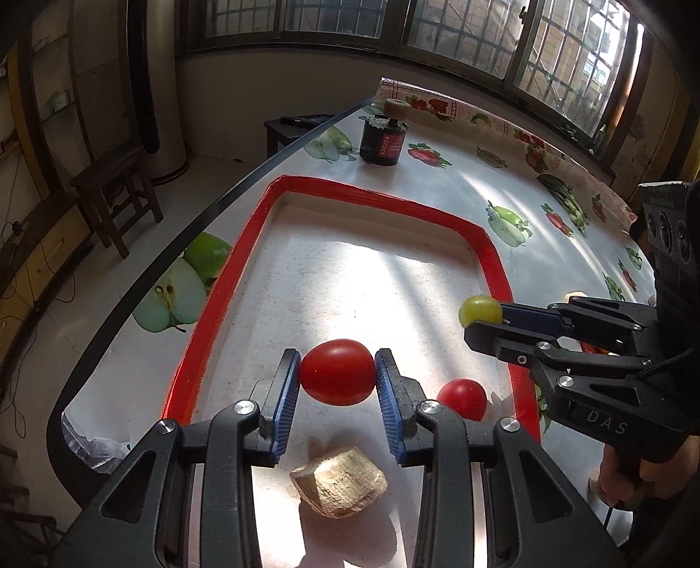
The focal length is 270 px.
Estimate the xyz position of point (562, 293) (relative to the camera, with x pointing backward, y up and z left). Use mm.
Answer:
(-241, -8, -274)

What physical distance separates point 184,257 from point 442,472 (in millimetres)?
197

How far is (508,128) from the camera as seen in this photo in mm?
412

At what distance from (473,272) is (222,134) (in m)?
1.89

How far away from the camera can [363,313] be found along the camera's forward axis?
0.598 ft

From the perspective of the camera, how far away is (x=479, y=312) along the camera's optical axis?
0.14 metres

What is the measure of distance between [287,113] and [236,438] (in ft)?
5.42

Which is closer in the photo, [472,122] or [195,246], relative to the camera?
[195,246]

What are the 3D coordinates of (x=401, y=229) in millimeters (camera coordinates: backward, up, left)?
(-242, 53, -60)

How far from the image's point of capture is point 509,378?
0.523ft

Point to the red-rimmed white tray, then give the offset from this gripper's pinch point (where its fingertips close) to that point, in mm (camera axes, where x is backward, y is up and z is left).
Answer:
(381,199), offset (-99, 113, -40)

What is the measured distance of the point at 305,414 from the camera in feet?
0.44

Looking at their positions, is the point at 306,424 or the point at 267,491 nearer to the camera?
the point at 267,491

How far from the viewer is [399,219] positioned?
238 millimetres

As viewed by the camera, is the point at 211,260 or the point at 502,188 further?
the point at 502,188

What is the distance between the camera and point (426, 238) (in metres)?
0.24

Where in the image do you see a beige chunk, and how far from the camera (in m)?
(339, 483), 0.089 m

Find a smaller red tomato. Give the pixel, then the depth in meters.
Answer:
(463, 399), 0.127 meters

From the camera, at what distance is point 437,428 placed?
0.07 metres

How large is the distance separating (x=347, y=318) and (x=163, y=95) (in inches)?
71.90
